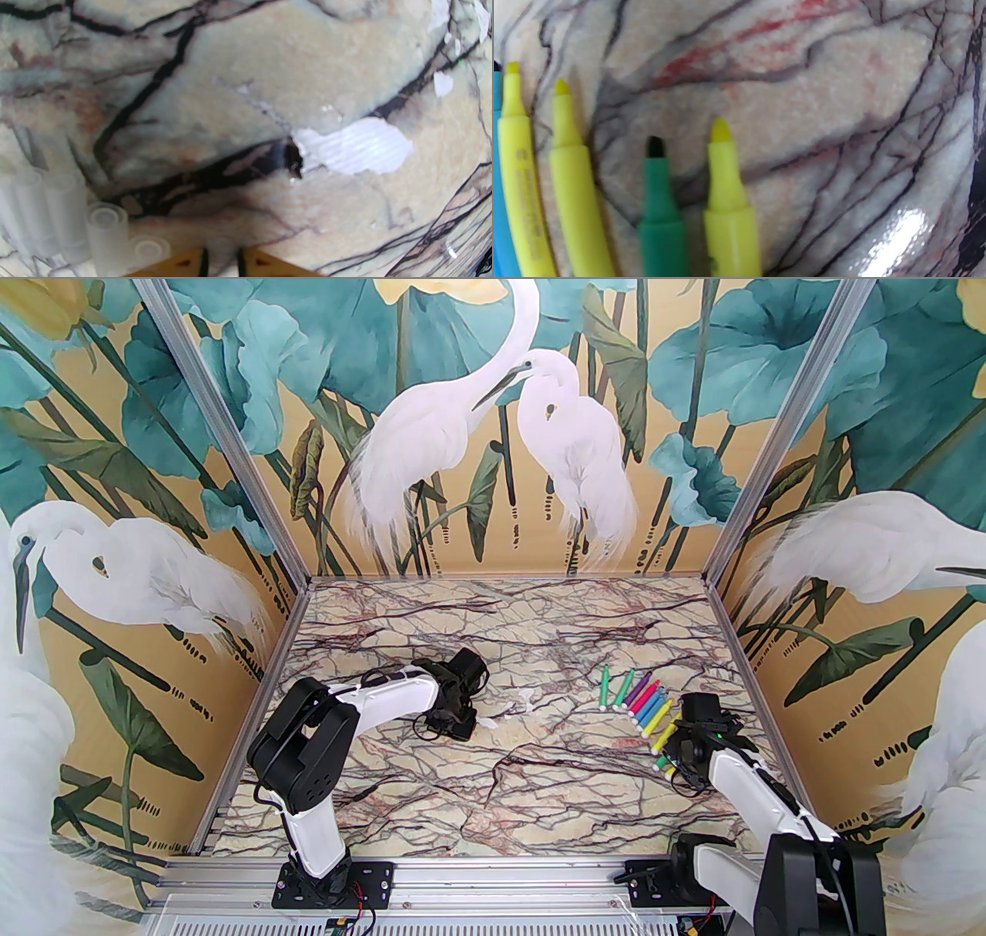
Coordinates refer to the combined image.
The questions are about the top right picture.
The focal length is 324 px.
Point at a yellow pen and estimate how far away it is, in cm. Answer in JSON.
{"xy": [731, 229], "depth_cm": 8.7}
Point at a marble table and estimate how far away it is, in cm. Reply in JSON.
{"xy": [891, 248], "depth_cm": 9.3}
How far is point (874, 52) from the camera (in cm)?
9.4
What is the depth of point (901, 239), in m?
0.093
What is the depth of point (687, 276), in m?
0.094
